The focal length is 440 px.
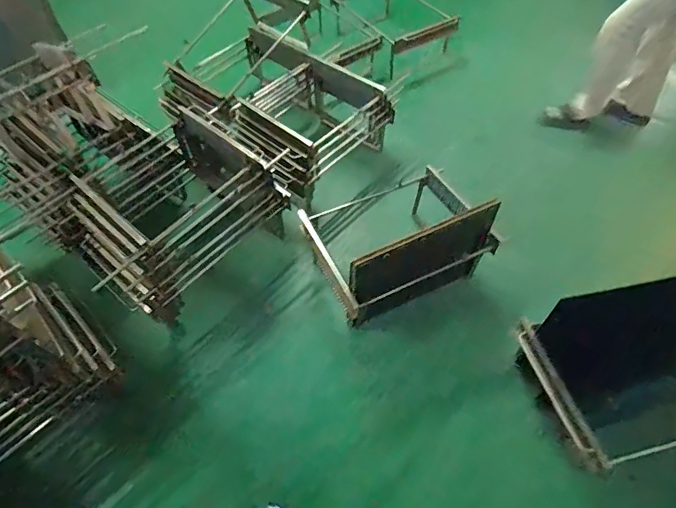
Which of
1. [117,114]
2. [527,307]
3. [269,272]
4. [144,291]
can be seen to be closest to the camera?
[144,291]

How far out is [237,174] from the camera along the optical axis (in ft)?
4.782

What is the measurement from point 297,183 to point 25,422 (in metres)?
1.211

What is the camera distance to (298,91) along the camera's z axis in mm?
2147

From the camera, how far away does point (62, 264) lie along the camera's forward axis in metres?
1.597

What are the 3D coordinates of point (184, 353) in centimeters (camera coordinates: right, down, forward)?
(-56.3, 36.5, 159.4)

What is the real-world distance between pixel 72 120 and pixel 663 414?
233.6 centimetres

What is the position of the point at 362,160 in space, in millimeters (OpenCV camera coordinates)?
(116, -449, 2144)

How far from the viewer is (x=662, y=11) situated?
6.216 ft

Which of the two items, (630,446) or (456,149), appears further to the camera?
(456,149)

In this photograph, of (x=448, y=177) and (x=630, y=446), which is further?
(x=448, y=177)

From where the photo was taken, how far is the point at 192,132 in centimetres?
170.3

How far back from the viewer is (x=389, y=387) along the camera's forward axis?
4.858 ft

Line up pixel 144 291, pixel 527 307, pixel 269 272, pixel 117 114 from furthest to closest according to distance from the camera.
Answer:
pixel 527 307 > pixel 269 272 > pixel 117 114 > pixel 144 291

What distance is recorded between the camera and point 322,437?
147.7 cm

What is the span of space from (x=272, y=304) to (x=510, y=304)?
1.119m

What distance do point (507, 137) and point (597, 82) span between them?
1.531 ft

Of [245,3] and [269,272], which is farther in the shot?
[245,3]

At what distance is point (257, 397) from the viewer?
5.126 ft

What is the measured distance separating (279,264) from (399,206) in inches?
22.89

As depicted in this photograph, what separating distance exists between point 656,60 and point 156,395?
106.02 inches

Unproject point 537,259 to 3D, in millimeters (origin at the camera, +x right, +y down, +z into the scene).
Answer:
(902, 26, 2093)

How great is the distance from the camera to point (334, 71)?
7.646 ft
